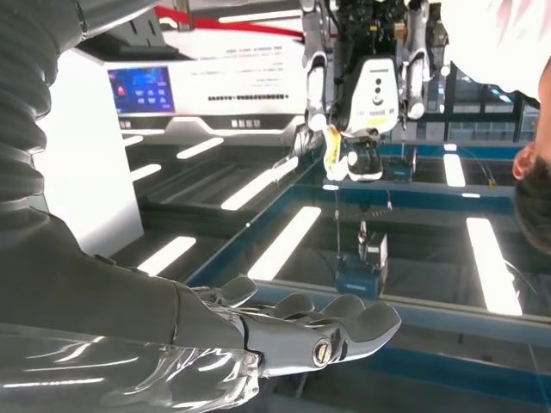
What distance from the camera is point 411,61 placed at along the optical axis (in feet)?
7.218

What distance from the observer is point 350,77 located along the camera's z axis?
229.7cm

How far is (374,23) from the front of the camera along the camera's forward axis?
7.281ft

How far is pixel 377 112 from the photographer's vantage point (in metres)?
2.268
